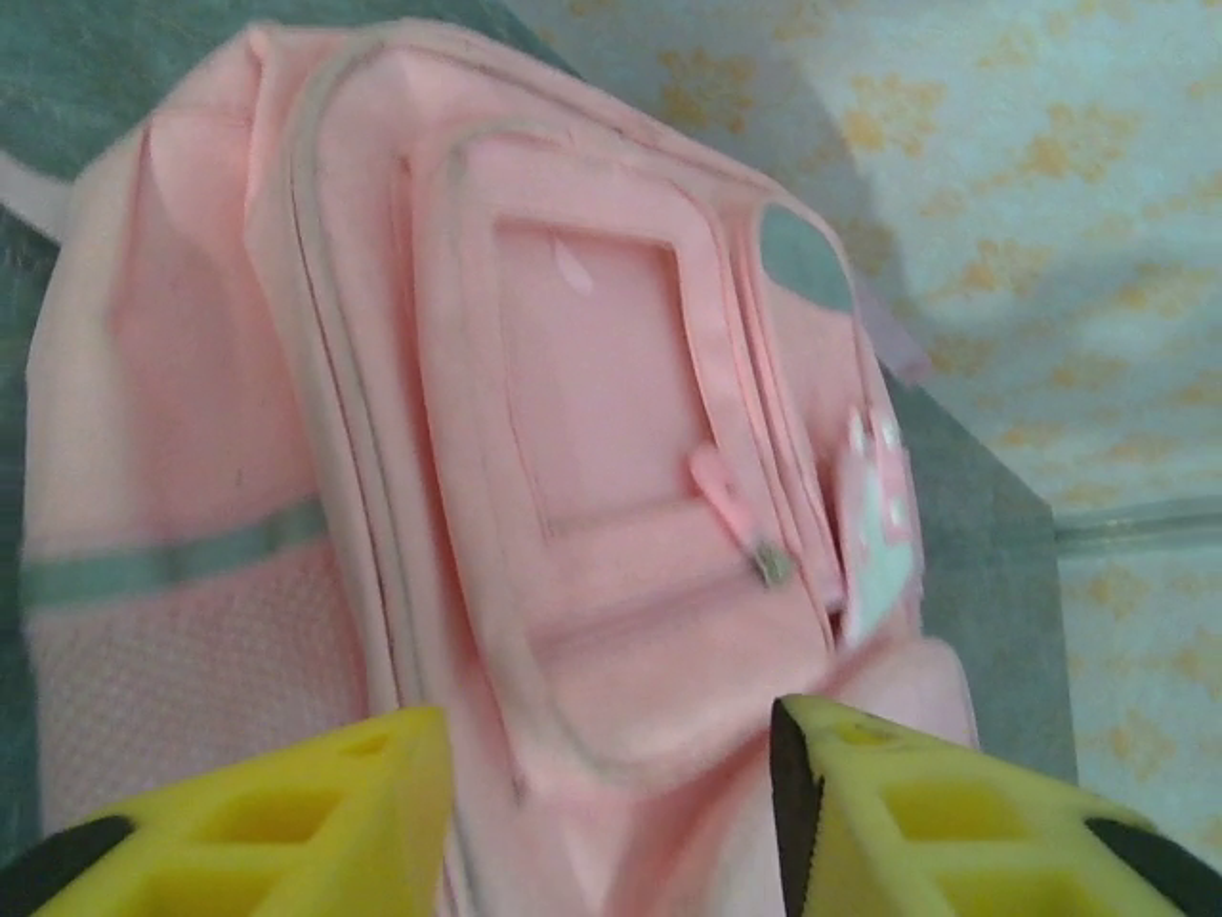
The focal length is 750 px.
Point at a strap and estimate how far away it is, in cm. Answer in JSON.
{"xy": [35, 195], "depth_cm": 19.9}
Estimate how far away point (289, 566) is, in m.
0.159
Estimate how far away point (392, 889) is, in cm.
7.4
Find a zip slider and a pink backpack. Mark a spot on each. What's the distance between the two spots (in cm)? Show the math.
Zip slider: pixel (715, 482), depth ≈ 20.6 cm
Pink backpack: pixel (455, 390), depth ≈ 15.4 cm
Gap in the image plane ≈ 6.4 cm
Depth gap = 20.6 - 15.4 = 5.2 cm
Straight-line distance = √(gap in the image plane² + depth gap²) = √(6.4² + 5.2²) = 8.2 cm
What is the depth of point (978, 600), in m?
0.569
